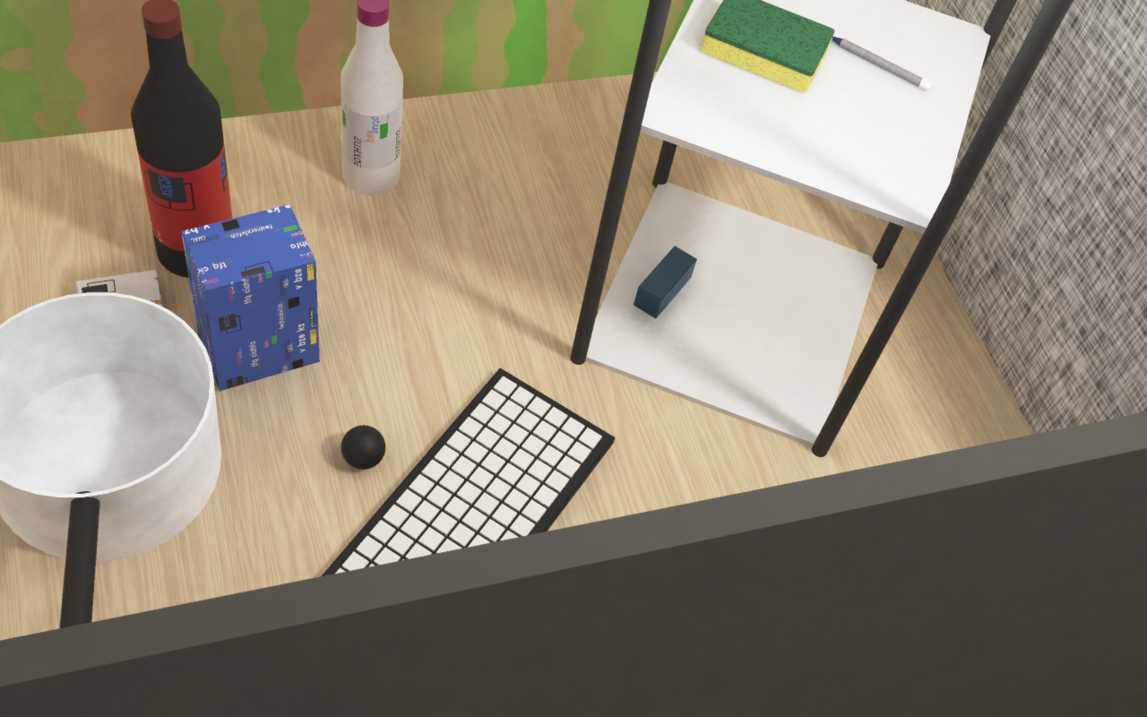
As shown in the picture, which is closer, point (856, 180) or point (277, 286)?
point (856, 180)

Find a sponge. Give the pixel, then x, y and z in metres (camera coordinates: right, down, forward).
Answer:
[768, 41], at (0.158, -0.257, 1.099)

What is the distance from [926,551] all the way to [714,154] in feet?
1.425

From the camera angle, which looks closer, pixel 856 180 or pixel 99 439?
pixel 856 180

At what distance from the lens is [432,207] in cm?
141.0

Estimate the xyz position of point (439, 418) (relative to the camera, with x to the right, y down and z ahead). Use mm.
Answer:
(-125, 56, 1261)

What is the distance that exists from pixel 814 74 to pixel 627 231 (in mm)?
360

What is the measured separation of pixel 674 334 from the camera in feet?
4.414

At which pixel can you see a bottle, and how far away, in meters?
[177, 140], 1.166 meters

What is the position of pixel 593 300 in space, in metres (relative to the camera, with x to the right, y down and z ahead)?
(0.018, -0.053, 1.235)

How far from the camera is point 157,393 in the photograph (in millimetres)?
1233

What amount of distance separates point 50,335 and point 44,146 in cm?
30.7

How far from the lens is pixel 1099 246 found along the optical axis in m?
1.199

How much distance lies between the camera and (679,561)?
634 millimetres

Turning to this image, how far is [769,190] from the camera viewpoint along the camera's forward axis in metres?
1.487

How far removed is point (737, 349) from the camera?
134.5cm

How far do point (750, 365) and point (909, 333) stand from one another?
18.5 centimetres

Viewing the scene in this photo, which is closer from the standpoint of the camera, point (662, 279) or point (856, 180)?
point (856, 180)

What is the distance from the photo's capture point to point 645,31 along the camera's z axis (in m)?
0.981
